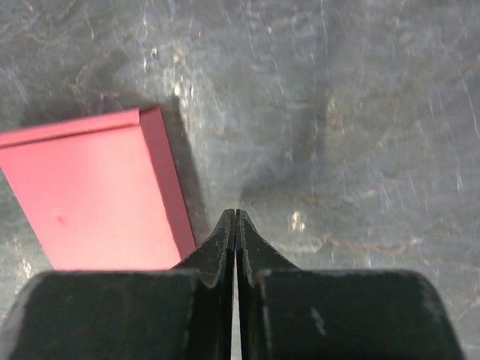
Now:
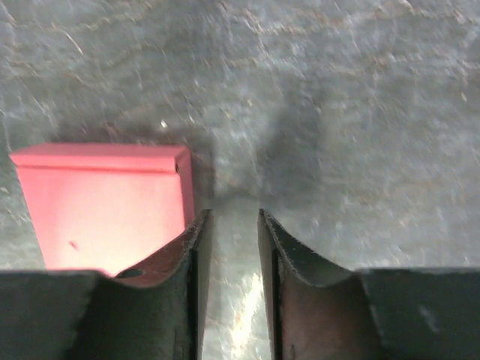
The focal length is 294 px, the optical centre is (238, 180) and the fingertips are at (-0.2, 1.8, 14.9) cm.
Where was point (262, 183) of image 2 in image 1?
[226, 120]
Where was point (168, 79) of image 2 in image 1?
[117, 23]
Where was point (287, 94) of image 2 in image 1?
[234, 18]
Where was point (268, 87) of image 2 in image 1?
[214, 13]
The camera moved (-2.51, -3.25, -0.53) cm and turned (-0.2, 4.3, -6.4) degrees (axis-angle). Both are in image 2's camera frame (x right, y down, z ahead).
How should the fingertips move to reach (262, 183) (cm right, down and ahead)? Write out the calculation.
Same point in image 1: (226, 120)
Lens distortion: small
Corrected for the turn = (226, 120) rotated by (0.2, -4.3, 6.4) degrees = (211, 116)
Shift in y = 116 - 183 = -67 px
Pixels from centre = 116 - 180 = -64 px
Depth = (focal length * move down - pixels from centre * move ahead) / shift = (294 * (-3.25) - (-64) * (-0.53)) / (-67) = (-955.5 - 33.92) / (-67) = -989.42 / (-67) = 14.8 cm
Right of the camera = (x - centre x) * depth / focal length = (262 - 238) * 14.8 / 294 = 1.2 cm
Down from the camera = (y - centre y) * depth / focal length = (183 - 180) * 14.8 / 294 = 0.2 cm
Offset = (right, down, depth) - fingertips = (1.2, 0.2, 14.8) - (-0.2, 1.8, 14.9) = (1.4, -1.6, -0.1) cm
Between the fingers? maybe
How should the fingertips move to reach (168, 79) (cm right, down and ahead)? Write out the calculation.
Same point in image 1: (117, 23)
Lens distortion: small
Corrected for the turn = (117, 23) rotated by (0.2, -4.3, 6.4) degrees = (109, 2)
Shift in y = 2 - 79 = -77 px
Pixels from centre = 2 - 180 = -178 px
Depth = (focal length * move down - pixels from centre * move ahead) / shift = (294 * (-3.25) - (-178) * (-0.53)) / (-77) = (-955.5 - 94.34) / (-77) = -1049.84 / (-77) = 13.6 cm
Right of the camera = (x - centre x) * depth / focal length = (168 - 238) * 13.6 / 294 = -3.2 cm
Down from the camera = (y - centre y) * depth / focal length = (79 - 180) * 13.6 / 294 = -4.7 cm
Offset = (right, down, depth) - fingertips = (-3.2, -4.7, 13.6) - (-0.2, 1.8, 14.9) = (-3.0, -6.5, -1.3) cm
Between the fingers? no
